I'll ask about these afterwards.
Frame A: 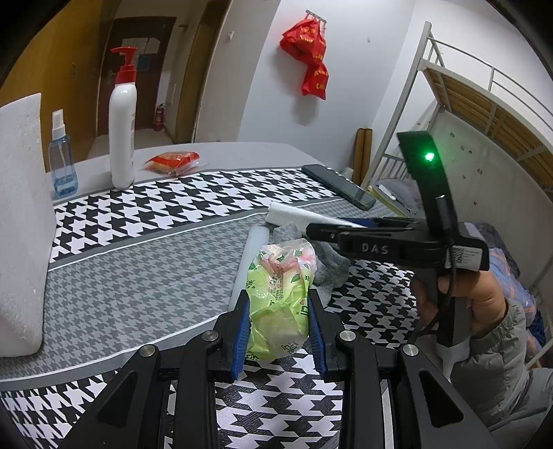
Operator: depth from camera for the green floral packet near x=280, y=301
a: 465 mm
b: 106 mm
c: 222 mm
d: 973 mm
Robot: b
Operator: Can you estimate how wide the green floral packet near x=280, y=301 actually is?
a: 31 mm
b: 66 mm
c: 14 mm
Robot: a
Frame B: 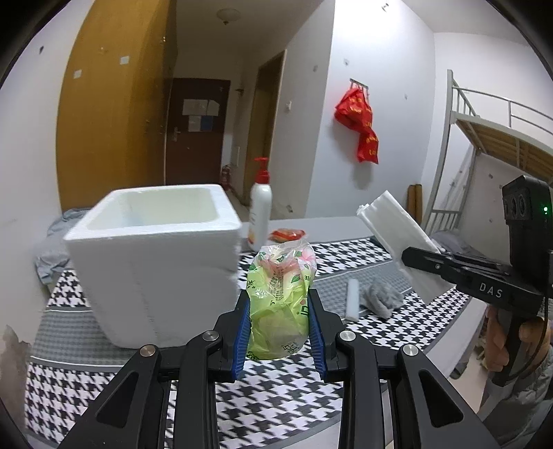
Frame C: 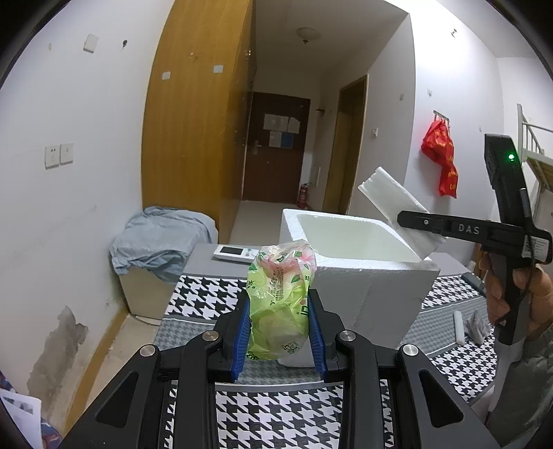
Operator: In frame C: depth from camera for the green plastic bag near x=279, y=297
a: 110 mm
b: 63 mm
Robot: a
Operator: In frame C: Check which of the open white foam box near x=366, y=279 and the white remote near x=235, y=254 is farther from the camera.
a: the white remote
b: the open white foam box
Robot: a
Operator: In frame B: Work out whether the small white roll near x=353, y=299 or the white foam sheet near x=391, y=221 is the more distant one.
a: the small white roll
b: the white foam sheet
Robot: a
